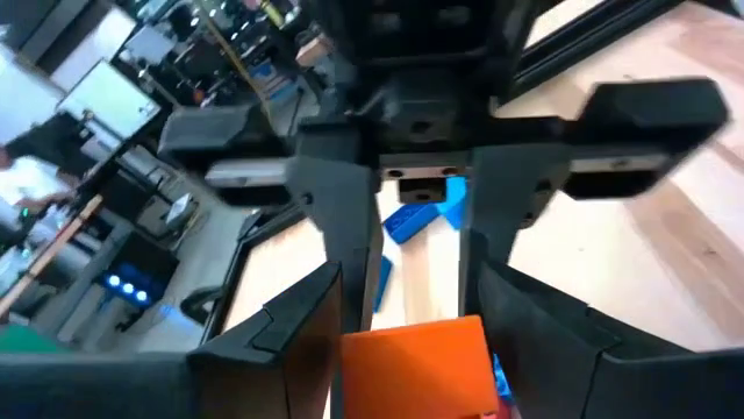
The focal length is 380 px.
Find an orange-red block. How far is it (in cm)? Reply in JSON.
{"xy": [419, 367], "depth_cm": 8.8}
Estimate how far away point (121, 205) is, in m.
3.81
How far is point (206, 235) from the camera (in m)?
3.51
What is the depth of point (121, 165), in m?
4.13
